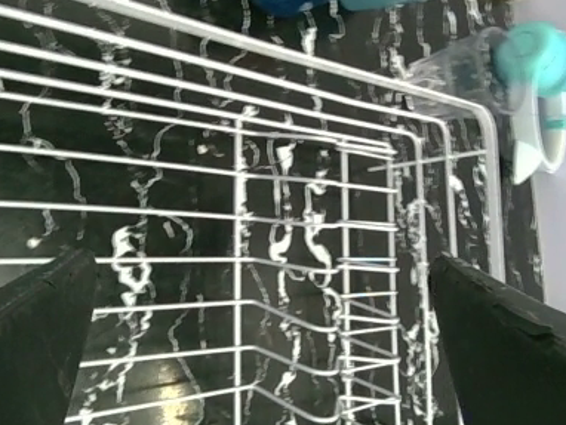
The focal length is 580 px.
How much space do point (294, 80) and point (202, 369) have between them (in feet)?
0.801

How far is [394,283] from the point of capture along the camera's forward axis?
20.17 inches

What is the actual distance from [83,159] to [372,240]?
275 mm

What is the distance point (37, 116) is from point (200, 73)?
5.00 inches

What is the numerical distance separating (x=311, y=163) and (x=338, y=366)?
171mm

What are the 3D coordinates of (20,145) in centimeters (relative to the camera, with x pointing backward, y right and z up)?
(-33.5, -15.5, 3.9)

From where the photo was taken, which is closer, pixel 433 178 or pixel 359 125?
pixel 359 125

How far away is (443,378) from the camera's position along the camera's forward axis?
22.99 inches

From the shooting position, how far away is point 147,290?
0.381 meters

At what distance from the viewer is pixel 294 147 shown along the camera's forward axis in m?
0.479

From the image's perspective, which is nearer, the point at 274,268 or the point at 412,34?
the point at 274,268

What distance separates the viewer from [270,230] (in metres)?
0.455

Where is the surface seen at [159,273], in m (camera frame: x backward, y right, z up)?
(-0.388, -0.083, -0.041)

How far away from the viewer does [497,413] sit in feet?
0.359

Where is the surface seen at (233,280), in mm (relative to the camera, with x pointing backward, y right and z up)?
(-427, -37, -50)

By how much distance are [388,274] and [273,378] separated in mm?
159

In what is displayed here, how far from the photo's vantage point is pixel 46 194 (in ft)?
1.126

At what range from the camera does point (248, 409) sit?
1.398ft

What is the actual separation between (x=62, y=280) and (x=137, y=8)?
18.0 centimetres

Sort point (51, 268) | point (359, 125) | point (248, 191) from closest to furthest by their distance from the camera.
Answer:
point (51, 268) → point (248, 191) → point (359, 125)

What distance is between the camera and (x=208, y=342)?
40.9 centimetres

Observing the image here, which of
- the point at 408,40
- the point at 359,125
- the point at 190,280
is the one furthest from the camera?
the point at 408,40

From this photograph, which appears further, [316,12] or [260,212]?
[316,12]
